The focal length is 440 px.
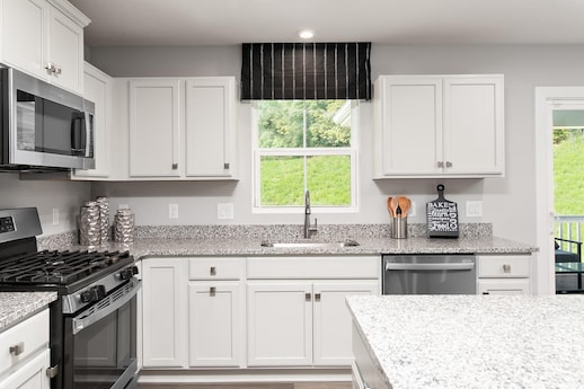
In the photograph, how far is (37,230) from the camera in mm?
2544

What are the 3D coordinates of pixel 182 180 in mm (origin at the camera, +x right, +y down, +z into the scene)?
(-837, -105, 3334)

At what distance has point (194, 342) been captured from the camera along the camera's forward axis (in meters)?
2.92

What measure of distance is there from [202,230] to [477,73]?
98.1 inches

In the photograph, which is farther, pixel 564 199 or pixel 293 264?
pixel 564 199

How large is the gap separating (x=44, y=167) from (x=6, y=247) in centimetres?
51

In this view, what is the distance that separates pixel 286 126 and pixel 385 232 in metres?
1.16

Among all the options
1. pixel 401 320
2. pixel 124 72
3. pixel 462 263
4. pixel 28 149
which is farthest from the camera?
pixel 124 72

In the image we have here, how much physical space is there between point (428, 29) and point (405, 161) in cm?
95

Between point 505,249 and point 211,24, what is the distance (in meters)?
2.44

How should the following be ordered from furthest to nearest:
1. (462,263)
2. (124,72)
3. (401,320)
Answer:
(124,72)
(462,263)
(401,320)

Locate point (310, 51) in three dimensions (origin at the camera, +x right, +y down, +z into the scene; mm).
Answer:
(144, -1119, 3388)

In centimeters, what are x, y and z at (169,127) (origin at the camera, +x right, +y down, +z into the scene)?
(-89, -48, 315)

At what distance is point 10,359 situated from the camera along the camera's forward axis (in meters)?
1.47

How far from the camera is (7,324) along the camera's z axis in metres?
1.43

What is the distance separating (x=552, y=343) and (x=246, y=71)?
2.81 m

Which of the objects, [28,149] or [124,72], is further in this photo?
[124,72]

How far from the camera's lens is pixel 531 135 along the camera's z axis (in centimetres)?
348

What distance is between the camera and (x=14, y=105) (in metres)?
1.75

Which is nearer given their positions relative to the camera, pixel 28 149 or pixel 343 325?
pixel 28 149

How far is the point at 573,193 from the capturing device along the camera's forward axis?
3.50 metres

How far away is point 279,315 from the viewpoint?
2.92 m

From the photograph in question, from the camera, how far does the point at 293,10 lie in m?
2.70
